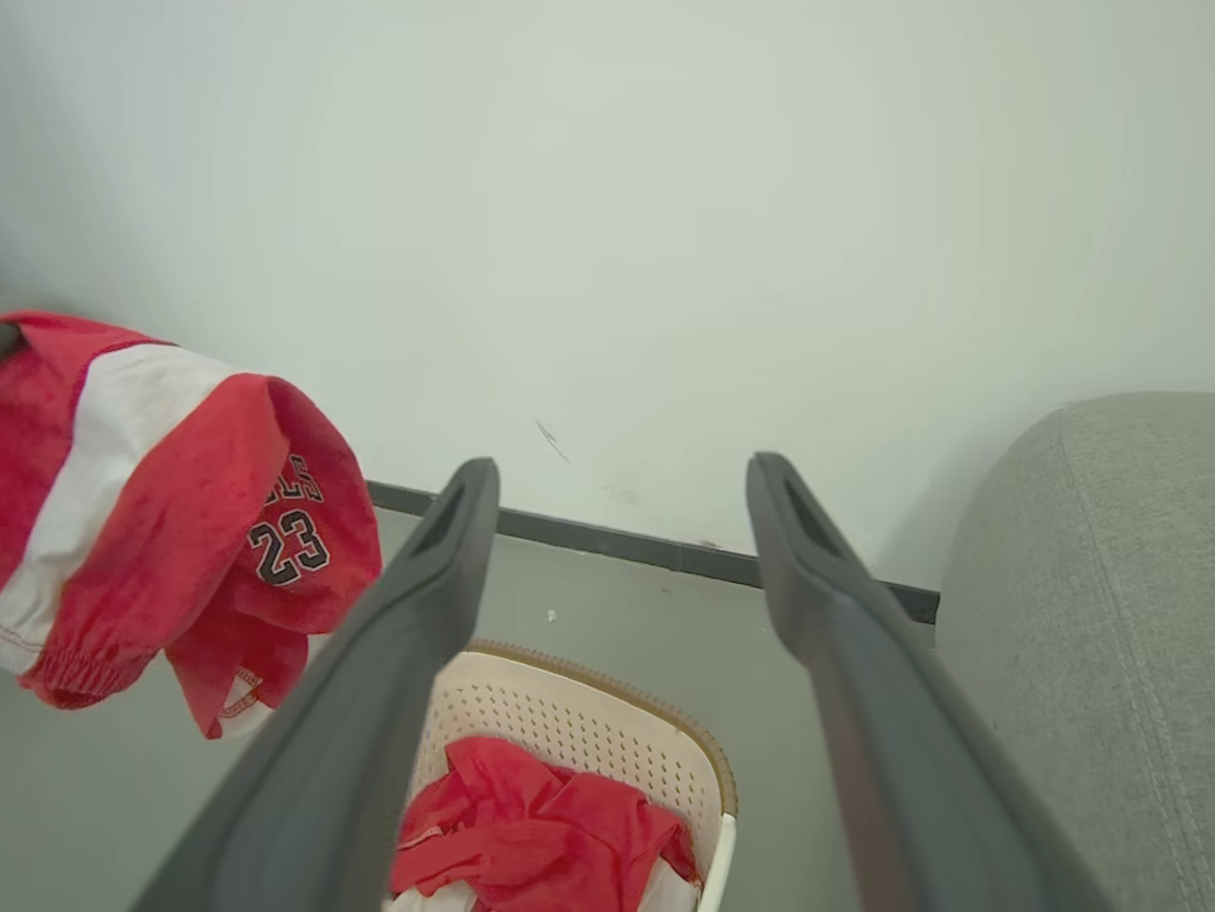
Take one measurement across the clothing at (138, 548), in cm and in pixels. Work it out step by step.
Actual size ≈ 13.0 cm
Edges: (88, 704), (200, 356)
Size in the image = sqrt((200 - 88)^2 + (704 - 356)^2) = 366 px
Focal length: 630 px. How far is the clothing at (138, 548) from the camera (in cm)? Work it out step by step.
Distance = focal length * actual size / size in the image = 630 * 13.0 / 366 = 22.4 cm
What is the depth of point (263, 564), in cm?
24.9
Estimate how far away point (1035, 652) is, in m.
0.309
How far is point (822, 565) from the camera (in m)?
0.082
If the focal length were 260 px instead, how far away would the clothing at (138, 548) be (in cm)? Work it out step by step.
Distance = focal length * actual size / size in the image = 260 * 13.0 / 366 = 9.2 cm
